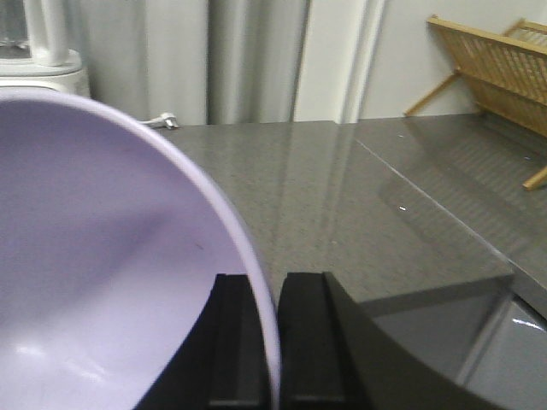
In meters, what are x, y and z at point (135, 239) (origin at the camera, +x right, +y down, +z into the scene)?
(-0.050, 0.017, 0.154)

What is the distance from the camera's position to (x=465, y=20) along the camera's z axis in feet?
3.735

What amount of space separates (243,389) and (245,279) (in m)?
0.038

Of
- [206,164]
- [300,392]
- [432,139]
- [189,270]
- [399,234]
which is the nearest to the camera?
[300,392]

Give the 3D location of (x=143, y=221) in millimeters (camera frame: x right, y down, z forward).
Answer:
(-46, 10, 149)

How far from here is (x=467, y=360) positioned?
2.446ft

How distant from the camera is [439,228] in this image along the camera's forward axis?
28.85 inches

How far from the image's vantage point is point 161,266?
0.506 feet

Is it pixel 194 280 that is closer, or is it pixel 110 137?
pixel 110 137

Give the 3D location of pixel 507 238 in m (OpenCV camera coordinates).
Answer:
(0.393, 0.079, 0.719)

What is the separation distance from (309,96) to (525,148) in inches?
22.14

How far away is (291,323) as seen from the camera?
0.093 metres

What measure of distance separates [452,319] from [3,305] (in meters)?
0.653

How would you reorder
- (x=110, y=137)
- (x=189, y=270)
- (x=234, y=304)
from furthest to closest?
(x=189, y=270)
(x=110, y=137)
(x=234, y=304)

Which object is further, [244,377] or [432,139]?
[432,139]

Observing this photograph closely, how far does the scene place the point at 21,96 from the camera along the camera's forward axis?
107 mm

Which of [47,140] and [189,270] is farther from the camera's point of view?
[189,270]

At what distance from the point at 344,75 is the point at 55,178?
40.41 inches

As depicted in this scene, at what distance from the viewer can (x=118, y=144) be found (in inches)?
5.01

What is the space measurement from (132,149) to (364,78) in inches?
41.37

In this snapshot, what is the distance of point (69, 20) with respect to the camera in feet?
2.410

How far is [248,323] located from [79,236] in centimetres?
9.2

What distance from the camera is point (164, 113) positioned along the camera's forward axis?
1002 millimetres
